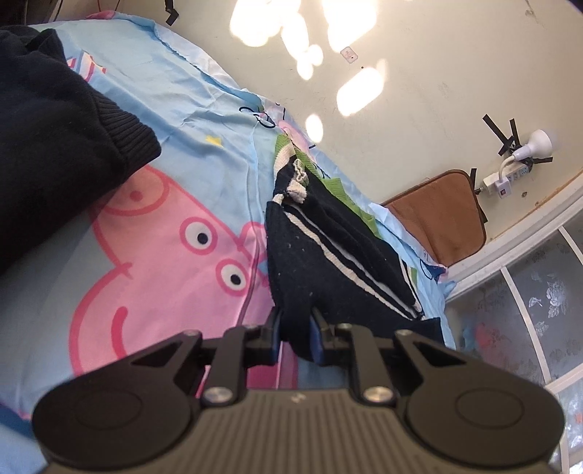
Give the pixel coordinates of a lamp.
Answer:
(537, 145)

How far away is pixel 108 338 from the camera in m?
0.122

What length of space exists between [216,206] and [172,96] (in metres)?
0.181

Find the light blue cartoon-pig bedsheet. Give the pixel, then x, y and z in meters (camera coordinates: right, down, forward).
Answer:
(175, 120), at (-0.139, -0.147, 0.261)

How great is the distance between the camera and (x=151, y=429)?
43 millimetres

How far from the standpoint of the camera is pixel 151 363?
0.073m

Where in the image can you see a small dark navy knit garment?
(328,252)

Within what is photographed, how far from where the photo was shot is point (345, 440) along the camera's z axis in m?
0.044

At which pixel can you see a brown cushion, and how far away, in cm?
(441, 215), 69.2 cm

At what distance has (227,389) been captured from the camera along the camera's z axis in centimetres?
6.1

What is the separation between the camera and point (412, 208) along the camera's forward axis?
68.3 cm

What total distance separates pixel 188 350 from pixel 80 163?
12.3 centimetres

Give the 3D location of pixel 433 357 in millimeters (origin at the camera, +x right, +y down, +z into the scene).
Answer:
(47, 37, 80)

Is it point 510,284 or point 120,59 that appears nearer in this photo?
point 120,59

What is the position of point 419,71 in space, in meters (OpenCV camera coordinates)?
(0.263, -0.387, 0.452)

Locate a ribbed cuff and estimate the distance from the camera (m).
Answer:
(129, 133), 0.149 m

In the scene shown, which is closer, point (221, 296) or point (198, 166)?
point (221, 296)

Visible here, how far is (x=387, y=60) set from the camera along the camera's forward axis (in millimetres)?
444

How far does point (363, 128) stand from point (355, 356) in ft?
1.941

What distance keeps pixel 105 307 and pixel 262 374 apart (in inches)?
4.68

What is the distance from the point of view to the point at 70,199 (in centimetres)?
10.9
